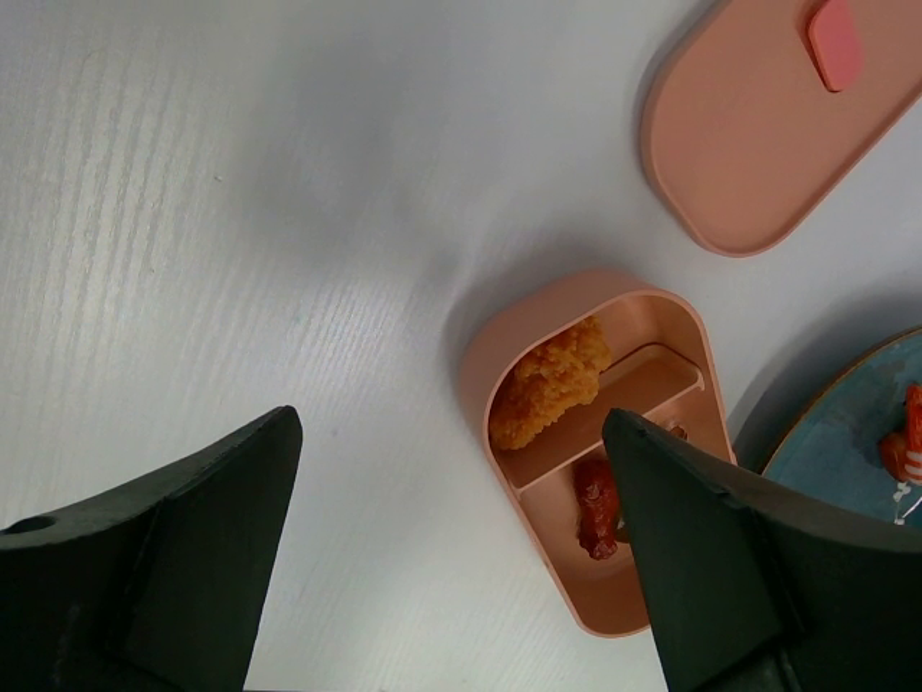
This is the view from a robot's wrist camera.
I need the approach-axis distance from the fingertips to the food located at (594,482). Moving straight along its axis, the tool tip reaches the level of the food located at (594,482) after 45 millimeters.
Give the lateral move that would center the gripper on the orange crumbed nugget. The lateral move that lines the hand up with the orange crumbed nugget is 37 millimeters right.
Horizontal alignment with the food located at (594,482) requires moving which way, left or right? Relative to the gripper, the food located at (594,482) is on the right.
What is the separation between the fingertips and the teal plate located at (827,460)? The separation between the fingertips and the teal plate measures 299 millimeters.
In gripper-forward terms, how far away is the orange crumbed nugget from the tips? In the gripper's forward direction, the gap from the tips to the orange crumbed nugget measures 51 millimeters.
